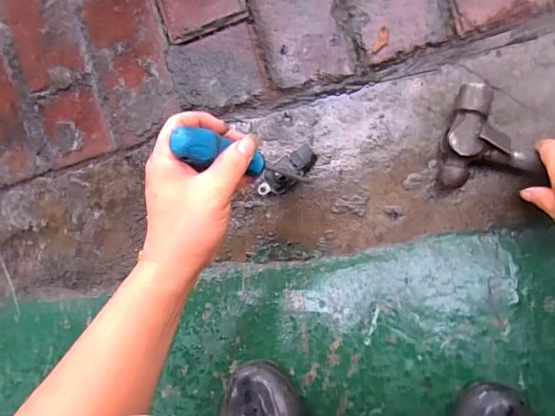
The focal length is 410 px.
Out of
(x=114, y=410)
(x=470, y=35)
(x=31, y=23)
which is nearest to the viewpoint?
(x=114, y=410)

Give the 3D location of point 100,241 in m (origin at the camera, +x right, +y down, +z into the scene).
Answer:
(-0.257, 0.049, 0.604)

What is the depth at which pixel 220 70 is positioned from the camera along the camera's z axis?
55.4cm

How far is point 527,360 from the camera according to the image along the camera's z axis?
46.4 centimetres

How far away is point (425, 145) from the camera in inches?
19.86

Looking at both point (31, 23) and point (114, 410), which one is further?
point (31, 23)

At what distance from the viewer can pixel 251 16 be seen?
54.0 centimetres

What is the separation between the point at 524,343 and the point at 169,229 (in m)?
0.43

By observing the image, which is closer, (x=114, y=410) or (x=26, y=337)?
(x=114, y=410)

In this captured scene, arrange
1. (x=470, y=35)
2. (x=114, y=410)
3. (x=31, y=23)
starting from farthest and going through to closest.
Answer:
(x=31, y=23) → (x=470, y=35) → (x=114, y=410)

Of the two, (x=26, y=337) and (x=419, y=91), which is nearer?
(x=419, y=91)

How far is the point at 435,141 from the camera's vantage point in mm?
502

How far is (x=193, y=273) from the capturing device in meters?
0.31

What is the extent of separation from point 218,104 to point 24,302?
415mm

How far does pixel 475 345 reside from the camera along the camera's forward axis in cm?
47.7

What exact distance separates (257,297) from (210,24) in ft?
1.21

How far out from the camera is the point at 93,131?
0.59 metres

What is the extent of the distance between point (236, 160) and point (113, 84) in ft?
1.18

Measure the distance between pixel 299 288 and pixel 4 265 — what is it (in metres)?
0.45

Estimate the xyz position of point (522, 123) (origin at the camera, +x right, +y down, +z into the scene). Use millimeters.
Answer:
(294, -101, 484)

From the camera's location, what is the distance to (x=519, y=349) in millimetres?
467

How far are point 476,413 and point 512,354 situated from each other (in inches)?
3.33

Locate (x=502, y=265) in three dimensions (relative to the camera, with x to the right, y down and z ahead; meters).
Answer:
(0.270, 0.069, 0.486)
